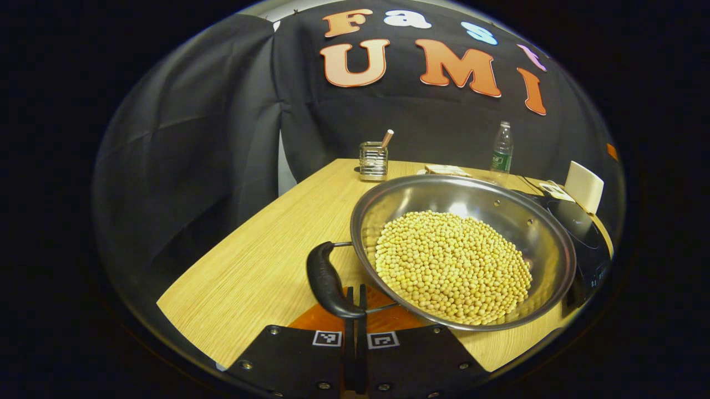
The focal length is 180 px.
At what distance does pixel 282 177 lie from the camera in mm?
784

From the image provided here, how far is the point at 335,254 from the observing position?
221 millimetres

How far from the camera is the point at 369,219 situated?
21.6cm

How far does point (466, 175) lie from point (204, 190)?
83.5cm

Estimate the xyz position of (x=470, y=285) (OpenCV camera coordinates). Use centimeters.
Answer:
(12.2, 9.9, 13.9)

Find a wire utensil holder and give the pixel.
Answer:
(372, 160)

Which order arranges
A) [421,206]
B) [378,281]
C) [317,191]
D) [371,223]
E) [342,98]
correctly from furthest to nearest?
[342,98]
[317,191]
[421,206]
[371,223]
[378,281]

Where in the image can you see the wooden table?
(260, 266)

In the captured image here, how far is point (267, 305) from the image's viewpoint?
139mm

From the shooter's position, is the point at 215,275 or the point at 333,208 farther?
the point at 333,208

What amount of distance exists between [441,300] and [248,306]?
198 mm

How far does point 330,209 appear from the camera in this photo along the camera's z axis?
33.3cm

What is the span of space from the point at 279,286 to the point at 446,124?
2.551 feet

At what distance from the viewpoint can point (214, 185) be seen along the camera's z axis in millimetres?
498

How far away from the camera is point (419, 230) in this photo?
0.775ft

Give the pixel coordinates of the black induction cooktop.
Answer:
(586,233)

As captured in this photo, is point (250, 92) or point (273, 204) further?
point (250, 92)

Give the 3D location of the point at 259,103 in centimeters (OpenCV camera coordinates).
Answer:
(-40.8, -48.1, 55.3)

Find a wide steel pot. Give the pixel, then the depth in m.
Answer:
(487, 202), 0.251 m

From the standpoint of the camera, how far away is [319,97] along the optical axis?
0.68 meters

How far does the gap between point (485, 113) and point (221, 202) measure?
1.12m
